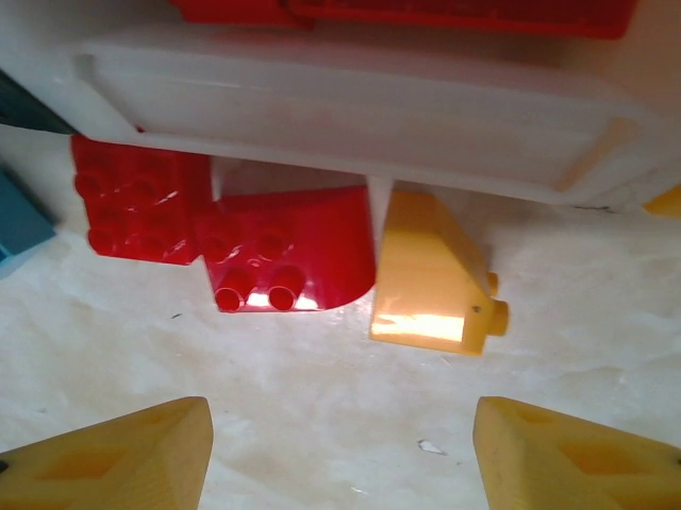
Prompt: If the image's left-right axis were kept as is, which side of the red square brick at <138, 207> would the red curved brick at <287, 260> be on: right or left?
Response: right

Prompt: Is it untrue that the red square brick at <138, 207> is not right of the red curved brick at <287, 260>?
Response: no

